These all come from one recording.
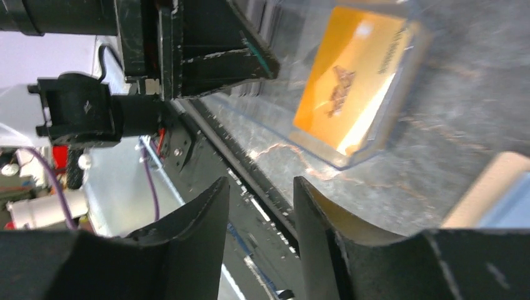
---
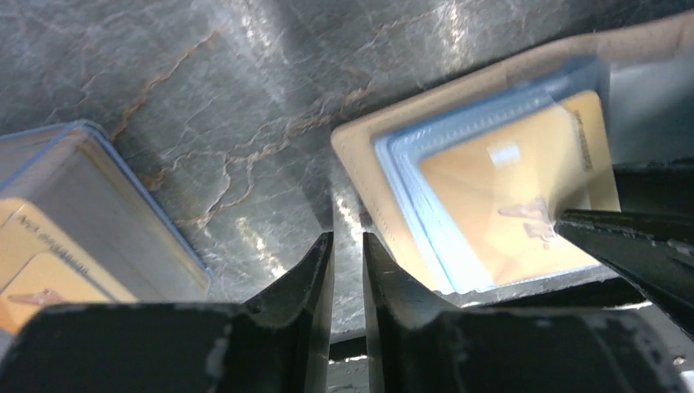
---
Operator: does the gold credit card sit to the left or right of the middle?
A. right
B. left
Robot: A. right
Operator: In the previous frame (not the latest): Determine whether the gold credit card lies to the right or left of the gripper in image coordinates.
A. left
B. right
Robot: B. right
